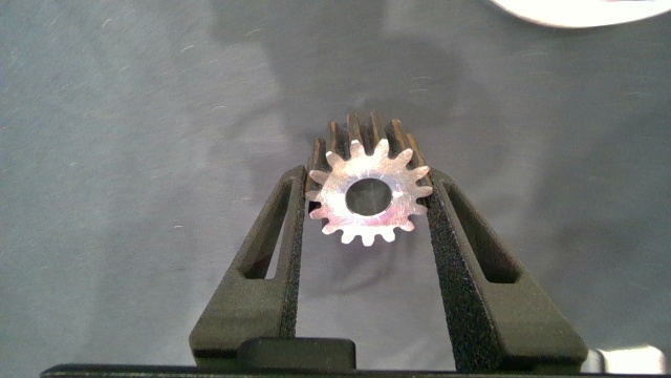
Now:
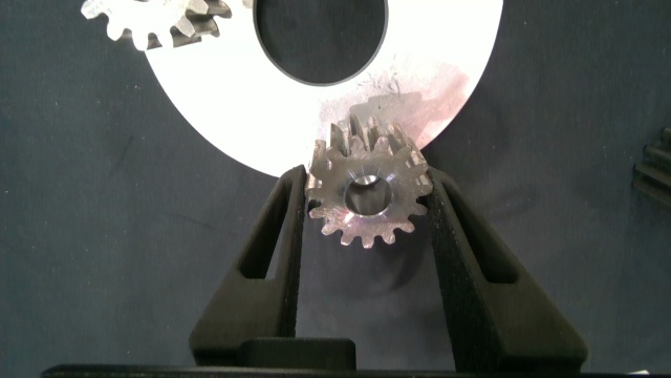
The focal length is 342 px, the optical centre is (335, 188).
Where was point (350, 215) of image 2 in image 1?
moved
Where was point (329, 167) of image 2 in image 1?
moved
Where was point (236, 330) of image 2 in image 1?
on the gripper
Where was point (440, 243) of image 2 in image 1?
on the gripper
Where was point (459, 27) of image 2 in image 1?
out of view
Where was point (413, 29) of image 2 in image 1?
out of view
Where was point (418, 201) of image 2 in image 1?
on the gripper
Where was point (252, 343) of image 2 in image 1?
on the gripper
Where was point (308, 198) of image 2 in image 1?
on the gripper
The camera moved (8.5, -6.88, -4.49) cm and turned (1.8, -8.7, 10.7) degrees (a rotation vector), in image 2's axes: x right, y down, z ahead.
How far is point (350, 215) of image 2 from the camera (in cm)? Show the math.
Same point in image 1: it moved, so can't triangulate
Depth: about 11.4 cm
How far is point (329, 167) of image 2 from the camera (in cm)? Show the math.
Same point in image 1: it moved, so can't triangulate
Depth: about 10.5 cm
